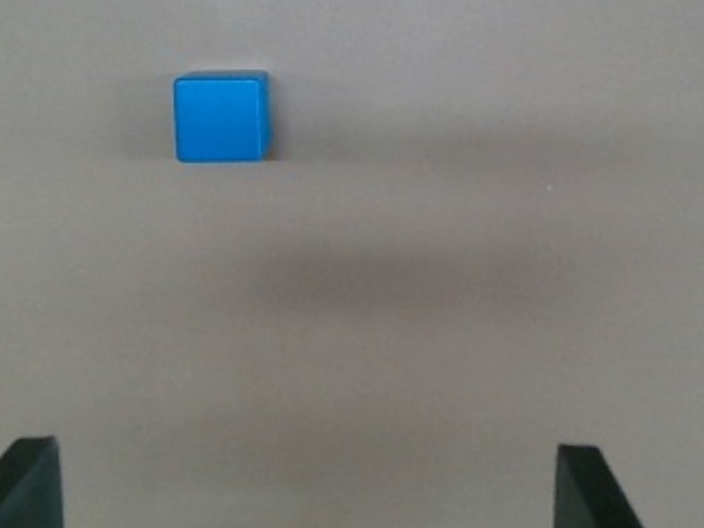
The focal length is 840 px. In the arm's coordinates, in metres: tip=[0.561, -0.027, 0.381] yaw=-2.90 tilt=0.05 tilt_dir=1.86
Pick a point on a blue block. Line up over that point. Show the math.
Blue block: at (218, 107)
Spot straight below the gripper: (346, 151)
Offset right in the picture ≈ -0.073 m
Offset up in the picture ≈ 0.034 m
Picture right, in the arm's axes = (cos(yaw), sin(yaw)) = (cos(-2.90), sin(-2.90)) = (-0.971, -0.239)
Picture up, in the arm's axes = (-sin(yaw), cos(yaw)) = (0.239, -0.971)
Move = offset right × picture right + offset up × picture up = -0.073 × (-0.971, -0.239) + 0.034 × (0.239, -0.971) = (0.079, -0.016) m
Target = tip + move = (0.561, -0.027) + (0.079, -0.016) = (0.640, -0.043) m
Length of the move = √(0.079² + (-0.016)²) = 0.081 m
Lined up before the move (within 0.02 m)? 0.081 ≥ 0.02, so no
